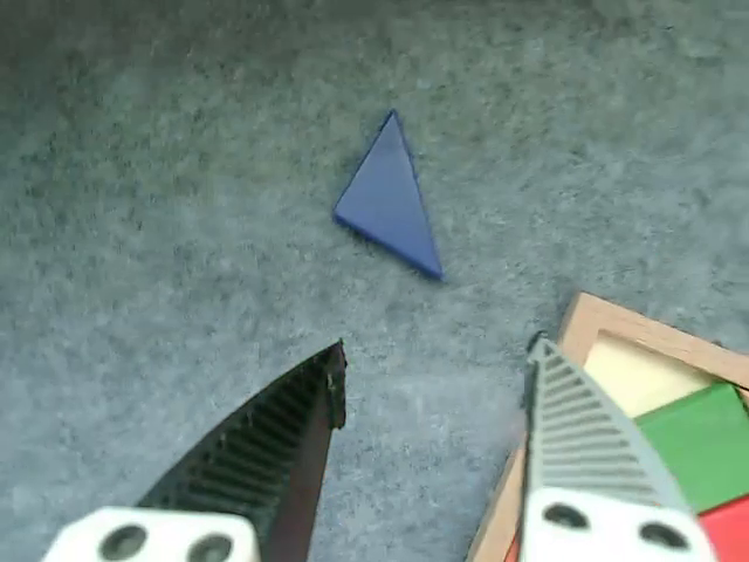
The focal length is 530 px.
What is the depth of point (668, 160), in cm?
19.4
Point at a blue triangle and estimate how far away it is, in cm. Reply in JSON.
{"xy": [389, 199], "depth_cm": 19.5}
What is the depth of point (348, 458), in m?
0.198
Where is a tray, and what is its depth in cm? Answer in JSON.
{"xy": [632, 324], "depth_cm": 18.3}
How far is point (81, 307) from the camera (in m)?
0.210
